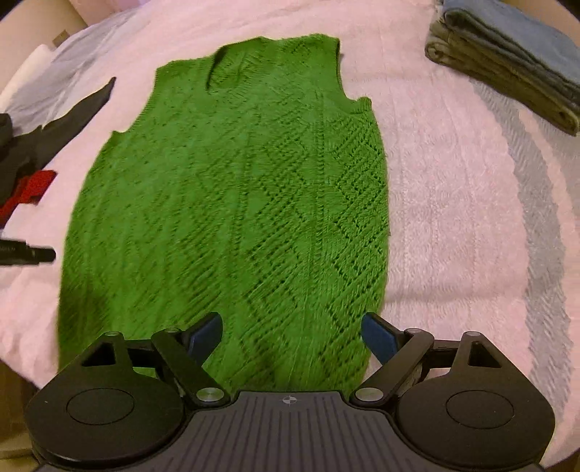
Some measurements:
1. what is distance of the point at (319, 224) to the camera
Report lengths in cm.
23.7
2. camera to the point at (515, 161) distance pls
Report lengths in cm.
21.5
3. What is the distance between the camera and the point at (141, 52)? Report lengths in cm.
46.2
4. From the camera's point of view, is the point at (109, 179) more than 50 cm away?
no
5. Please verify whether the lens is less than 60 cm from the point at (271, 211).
yes
